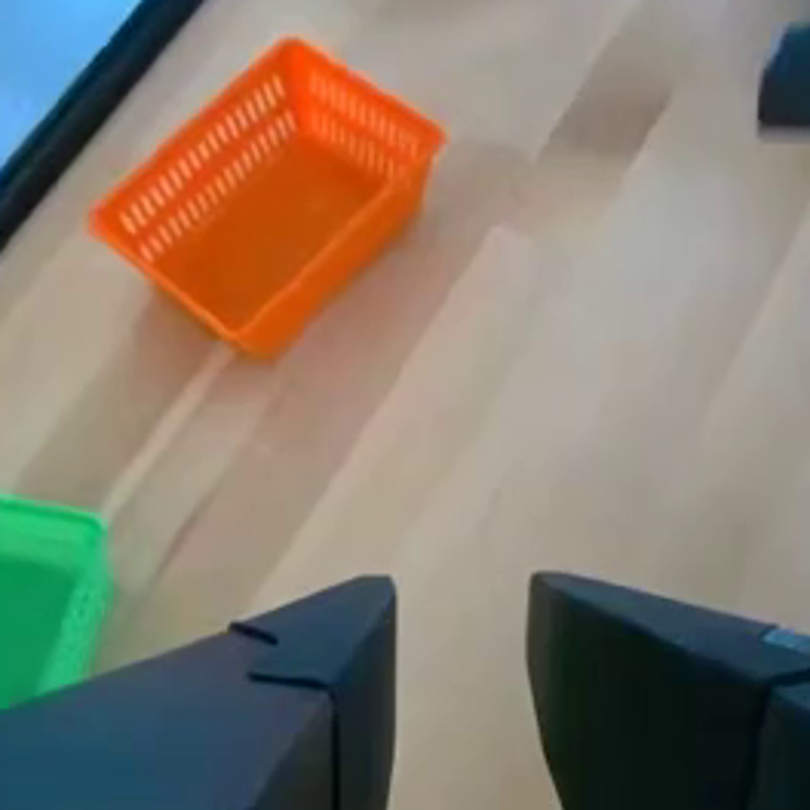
<question>Does the orange basket at (268, 204) have to shift right or left so it's in the horizontal middle of the photo?</question>
<answer>right</answer>
<question>Is the width of the orange basket at (268, 204) over 10 centimeters? Write 1 for yes and 0 for no.</question>
<answer>1</answer>
